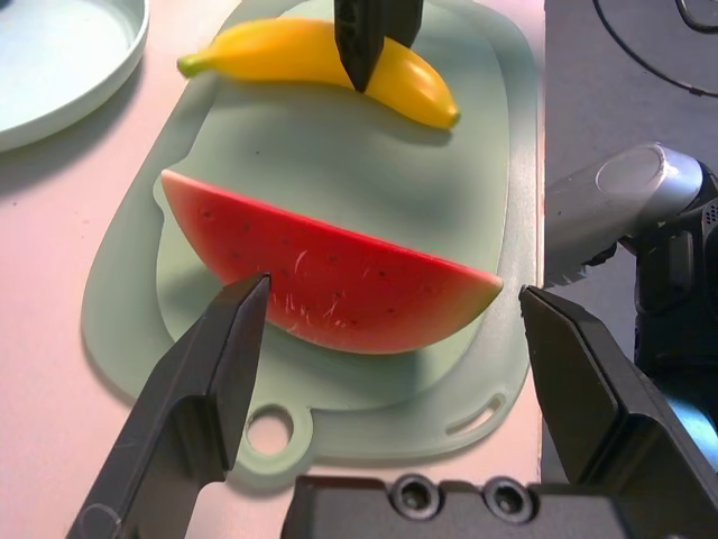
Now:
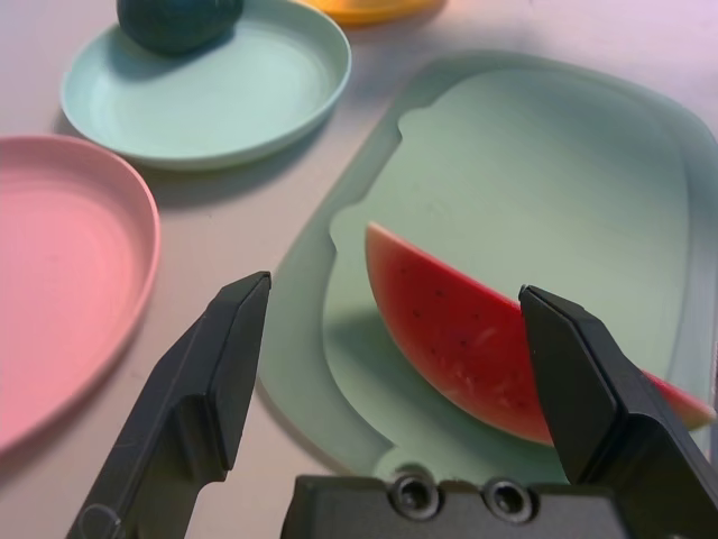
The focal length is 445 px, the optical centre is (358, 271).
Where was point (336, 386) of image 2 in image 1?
hidden
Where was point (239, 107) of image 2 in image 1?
[33, 77]
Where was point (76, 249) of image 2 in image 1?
out of view
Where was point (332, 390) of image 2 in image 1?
hidden
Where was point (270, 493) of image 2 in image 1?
hidden
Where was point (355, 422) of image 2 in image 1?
hidden
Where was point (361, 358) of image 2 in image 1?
hidden
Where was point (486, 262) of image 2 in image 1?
[328, 195]
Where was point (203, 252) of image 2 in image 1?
[17, 246]
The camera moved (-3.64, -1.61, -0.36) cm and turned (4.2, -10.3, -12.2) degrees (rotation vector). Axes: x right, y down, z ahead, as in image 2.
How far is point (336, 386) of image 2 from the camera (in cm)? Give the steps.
Match in image 1: hidden, so can't triangulate
Estimated depth ≈ 20.8 cm
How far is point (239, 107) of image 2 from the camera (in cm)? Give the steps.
Match in image 1: (33, 77)
Lens distortion: small
Corrected for the turn = (33, 77) rotated by (-4.2, 10.3, 12.2) degrees = (187, 83)
Disparity in x = 187 - 239 = -52 px
Pixels from centre = 187 - 358 = -171 px
Depth = (focal length * move right - pixels from centre * move ahead) / disparity = (445 * (-3.64) - (-171) * (-0.36)) / (-52) = (-1619.8 - 61.56) / (-52) = -1681.36 / (-52) = 32.3 cm
